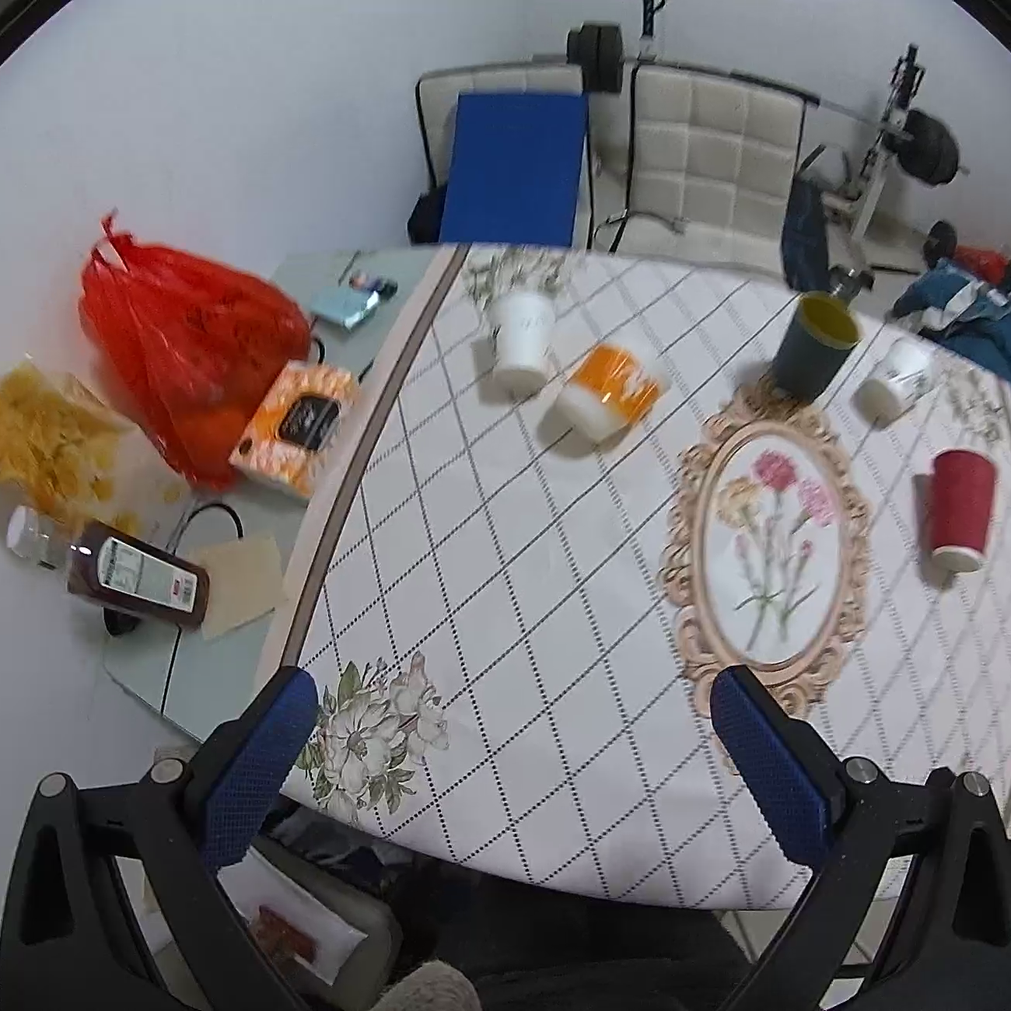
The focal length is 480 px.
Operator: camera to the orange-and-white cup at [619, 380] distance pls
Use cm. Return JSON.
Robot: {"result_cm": 38.3}
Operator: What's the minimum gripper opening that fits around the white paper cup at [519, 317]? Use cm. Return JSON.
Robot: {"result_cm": 5.3}
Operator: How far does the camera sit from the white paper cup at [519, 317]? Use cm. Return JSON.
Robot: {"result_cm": 42.6}
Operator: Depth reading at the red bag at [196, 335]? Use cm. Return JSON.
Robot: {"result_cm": 38.5}
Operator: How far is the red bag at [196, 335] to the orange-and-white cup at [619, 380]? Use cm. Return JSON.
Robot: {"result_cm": 42.4}
